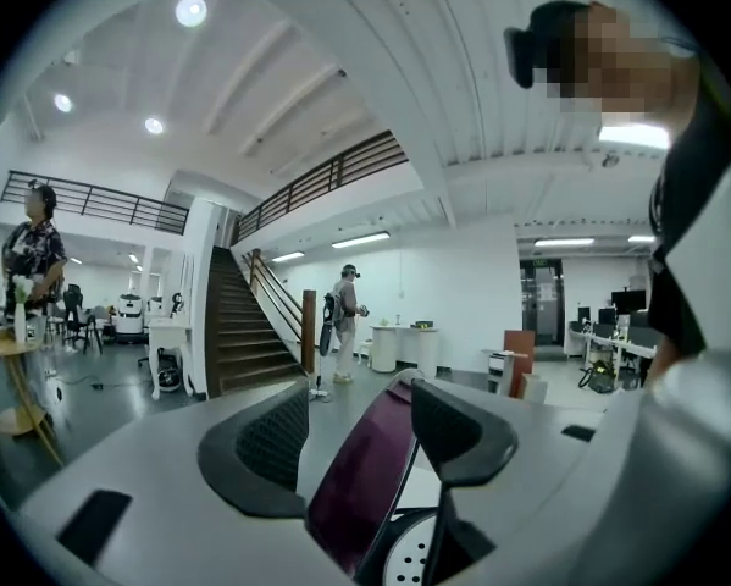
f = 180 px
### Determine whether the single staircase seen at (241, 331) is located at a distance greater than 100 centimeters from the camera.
Yes.

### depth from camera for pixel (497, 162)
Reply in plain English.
The scene depth at pixel (497, 162) is 145 centimeters.

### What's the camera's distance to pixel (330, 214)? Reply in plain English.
By my estimate, pixel (330, 214) is 262 centimeters from the camera.

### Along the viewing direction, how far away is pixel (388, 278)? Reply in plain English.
The camera is separated from pixel (388, 278) by 343 centimeters.

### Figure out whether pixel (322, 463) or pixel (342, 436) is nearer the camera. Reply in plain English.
Looking at pixel (342, 436) and pixel (322, 463), the camera sits closer to pixel (322, 463).

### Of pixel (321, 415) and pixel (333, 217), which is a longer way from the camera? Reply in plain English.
Of pixel (321, 415) and pixel (333, 217), the one farther from the camera is pixel (333, 217).

